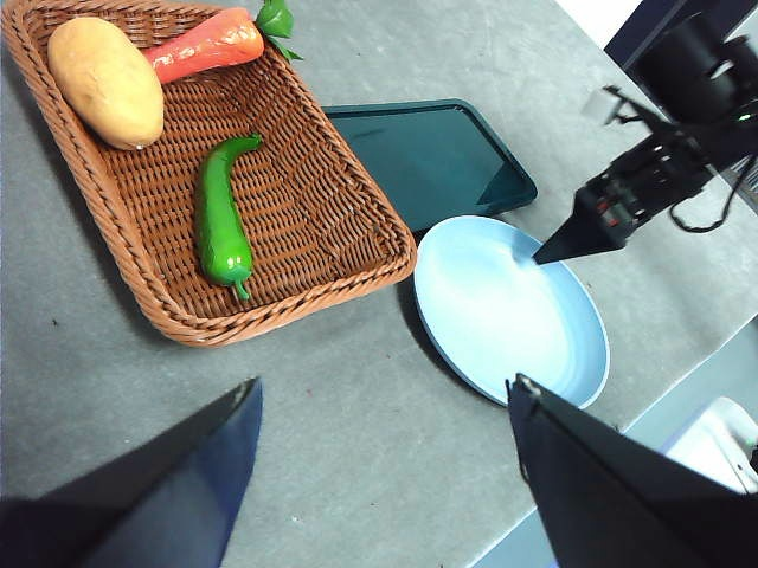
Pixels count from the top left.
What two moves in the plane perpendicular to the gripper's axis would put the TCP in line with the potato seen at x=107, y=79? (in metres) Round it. You'd move 0.18 metres left and 0.07 metres up.
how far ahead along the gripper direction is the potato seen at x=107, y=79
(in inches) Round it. Around 10 inches forward.
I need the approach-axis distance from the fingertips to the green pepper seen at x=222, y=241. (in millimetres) It's 222 millimetres.
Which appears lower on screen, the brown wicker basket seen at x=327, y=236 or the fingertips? In the photo, the fingertips appear lower than the brown wicker basket seen at x=327, y=236.
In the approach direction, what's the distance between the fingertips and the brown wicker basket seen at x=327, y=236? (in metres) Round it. The brown wicker basket seen at x=327, y=236: 0.30 metres.
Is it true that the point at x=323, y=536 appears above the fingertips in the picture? Nope.
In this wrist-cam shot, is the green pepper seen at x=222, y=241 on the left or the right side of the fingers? The green pepper seen at x=222, y=241? left.
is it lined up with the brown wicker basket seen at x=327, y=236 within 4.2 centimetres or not Nope.
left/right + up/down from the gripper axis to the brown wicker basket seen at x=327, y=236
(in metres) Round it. Shift 0.05 metres left and 0.04 metres down.
